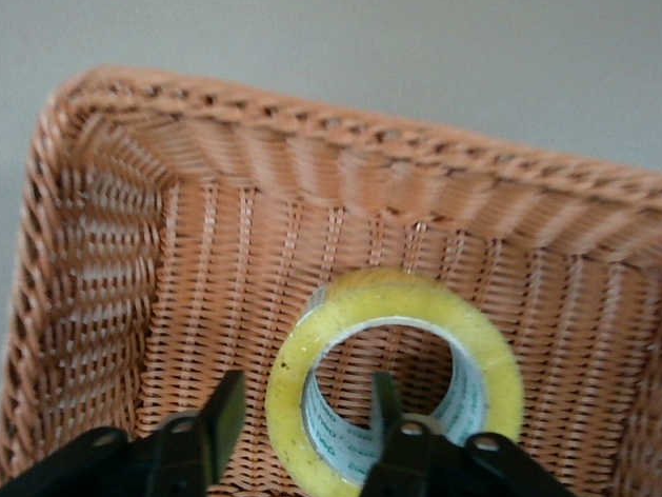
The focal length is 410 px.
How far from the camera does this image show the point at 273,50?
223mm

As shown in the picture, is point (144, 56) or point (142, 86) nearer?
point (142, 86)

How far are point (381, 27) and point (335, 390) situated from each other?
0.662 ft

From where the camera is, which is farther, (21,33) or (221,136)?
(21,33)

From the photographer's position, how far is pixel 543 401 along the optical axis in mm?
228

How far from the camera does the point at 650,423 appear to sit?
0.217 m

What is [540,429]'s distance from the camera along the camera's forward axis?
22.9 centimetres

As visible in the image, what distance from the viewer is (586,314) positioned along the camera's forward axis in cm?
22.3

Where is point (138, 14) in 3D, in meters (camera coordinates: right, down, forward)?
(-0.105, -0.128, 0.223)

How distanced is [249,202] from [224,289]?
0.167 feet

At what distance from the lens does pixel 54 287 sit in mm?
179

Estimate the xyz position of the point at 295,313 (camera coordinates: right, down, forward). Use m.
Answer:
(-0.020, 0.037, 0.231)

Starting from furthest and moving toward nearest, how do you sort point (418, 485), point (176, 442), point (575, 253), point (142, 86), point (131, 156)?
point (575, 253), point (131, 156), point (142, 86), point (176, 442), point (418, 485)

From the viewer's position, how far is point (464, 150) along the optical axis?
0.165 meters

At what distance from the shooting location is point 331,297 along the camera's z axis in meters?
0.175

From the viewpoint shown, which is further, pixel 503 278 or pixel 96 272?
pixel 503 278

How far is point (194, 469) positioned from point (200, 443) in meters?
0.018

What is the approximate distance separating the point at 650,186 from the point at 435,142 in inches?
3.49

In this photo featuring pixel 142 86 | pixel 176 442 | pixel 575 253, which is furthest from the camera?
pixel 575 253

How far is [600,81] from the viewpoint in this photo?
219 millimetres

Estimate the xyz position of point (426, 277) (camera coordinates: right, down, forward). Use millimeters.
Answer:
(51, 16, 218)

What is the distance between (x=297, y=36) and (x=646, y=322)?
0.248 m

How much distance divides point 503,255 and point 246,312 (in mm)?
146
